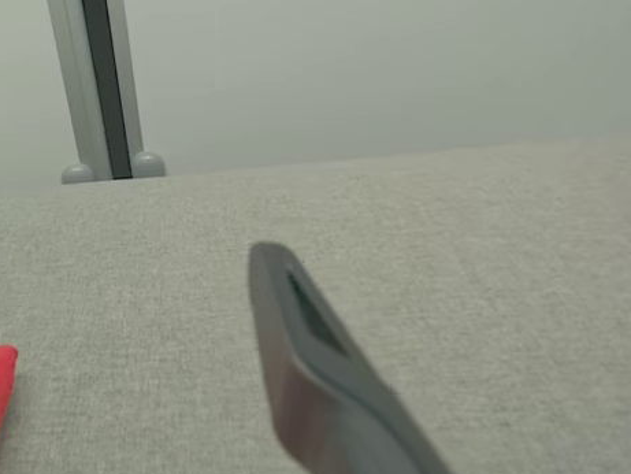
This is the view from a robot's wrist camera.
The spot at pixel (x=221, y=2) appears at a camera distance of seven hundred three millimetres.
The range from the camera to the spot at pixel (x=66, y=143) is seven hundred thirty millimetres.
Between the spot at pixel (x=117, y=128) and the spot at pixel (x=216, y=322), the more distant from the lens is the spot at pixel (x=117, y=128).
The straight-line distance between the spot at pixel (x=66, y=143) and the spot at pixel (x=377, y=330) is five hundred sixty-six millimetres.
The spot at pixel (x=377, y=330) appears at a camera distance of two hundred eighty millimetres.
